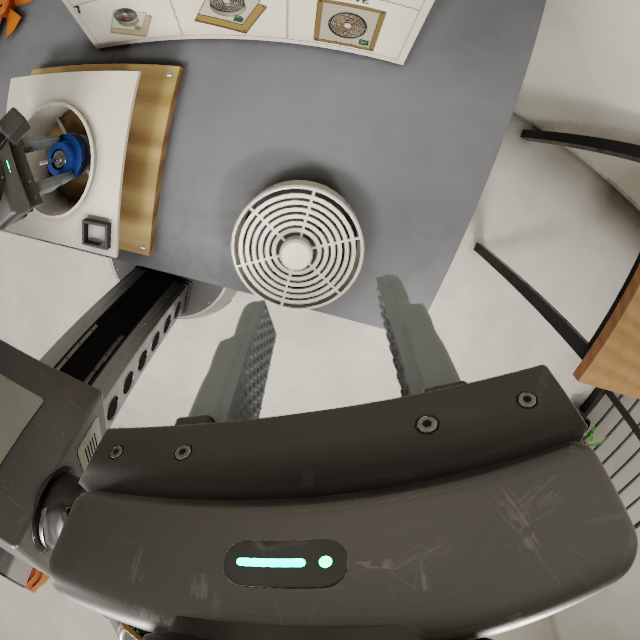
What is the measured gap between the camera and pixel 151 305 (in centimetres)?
90.2

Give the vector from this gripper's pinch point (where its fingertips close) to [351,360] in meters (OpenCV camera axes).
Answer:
(0.147, 0.198, 1.407)

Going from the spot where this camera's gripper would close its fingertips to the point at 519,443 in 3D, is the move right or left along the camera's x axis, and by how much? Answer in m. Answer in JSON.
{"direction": "right", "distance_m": 0.032}

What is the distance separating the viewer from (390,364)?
5.156 ft

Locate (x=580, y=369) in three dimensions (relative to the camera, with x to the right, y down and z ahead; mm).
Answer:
(593, 113, 590)

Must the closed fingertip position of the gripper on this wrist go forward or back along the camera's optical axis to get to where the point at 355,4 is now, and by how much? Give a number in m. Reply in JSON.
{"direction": "forward", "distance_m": 0.075}

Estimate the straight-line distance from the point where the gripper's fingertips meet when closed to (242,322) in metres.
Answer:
0.039

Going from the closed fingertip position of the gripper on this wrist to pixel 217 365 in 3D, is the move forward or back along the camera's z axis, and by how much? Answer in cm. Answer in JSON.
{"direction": "back", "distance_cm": 4.0}

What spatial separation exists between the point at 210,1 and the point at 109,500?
1.405ft

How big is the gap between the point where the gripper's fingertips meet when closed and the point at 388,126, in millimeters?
326

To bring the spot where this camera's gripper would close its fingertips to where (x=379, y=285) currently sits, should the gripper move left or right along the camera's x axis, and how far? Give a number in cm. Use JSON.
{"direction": "right", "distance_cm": 2.3}

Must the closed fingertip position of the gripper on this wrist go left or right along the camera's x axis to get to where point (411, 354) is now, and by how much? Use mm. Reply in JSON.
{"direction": "right", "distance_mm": 25}

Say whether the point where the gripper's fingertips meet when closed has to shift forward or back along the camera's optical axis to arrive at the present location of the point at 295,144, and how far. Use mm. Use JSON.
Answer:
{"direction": "forward", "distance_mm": 224}

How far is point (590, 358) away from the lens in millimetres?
567

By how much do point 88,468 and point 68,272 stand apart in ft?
5.766

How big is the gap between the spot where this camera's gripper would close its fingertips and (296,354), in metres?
1.407

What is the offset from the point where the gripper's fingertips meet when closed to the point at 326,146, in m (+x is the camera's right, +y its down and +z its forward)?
(0.006, -0.211, 0.225)

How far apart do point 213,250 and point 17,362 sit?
0.365 m

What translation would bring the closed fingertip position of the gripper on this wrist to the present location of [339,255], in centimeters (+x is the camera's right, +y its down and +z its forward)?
(2.2, -7.4, 25.5)

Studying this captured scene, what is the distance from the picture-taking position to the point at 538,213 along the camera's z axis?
3.796 feet
